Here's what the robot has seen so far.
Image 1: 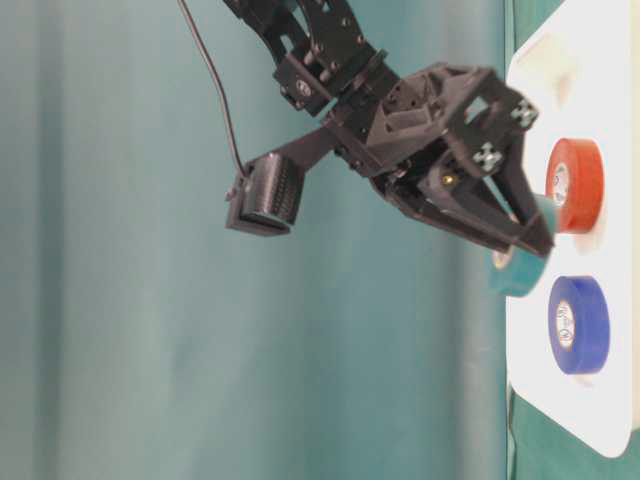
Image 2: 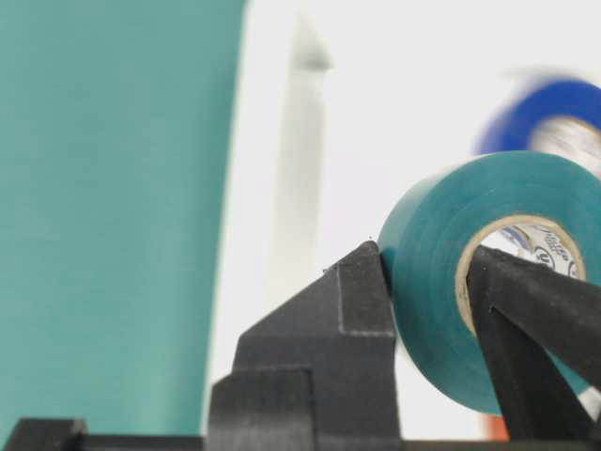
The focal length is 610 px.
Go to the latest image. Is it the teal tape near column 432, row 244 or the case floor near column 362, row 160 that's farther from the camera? The case floor
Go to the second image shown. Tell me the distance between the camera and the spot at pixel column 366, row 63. 0.26m
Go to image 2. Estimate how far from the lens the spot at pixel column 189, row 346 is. 0.23m
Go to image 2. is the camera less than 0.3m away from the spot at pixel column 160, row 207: Yes
